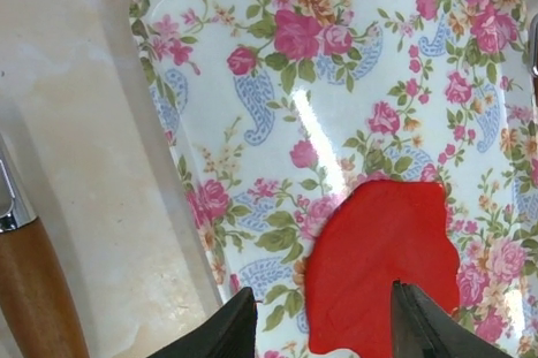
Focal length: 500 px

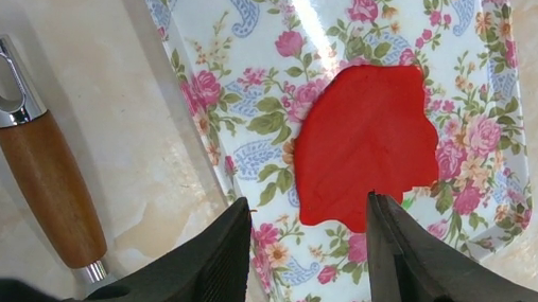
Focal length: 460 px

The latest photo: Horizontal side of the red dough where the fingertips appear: left
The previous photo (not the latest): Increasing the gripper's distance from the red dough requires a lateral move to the left.
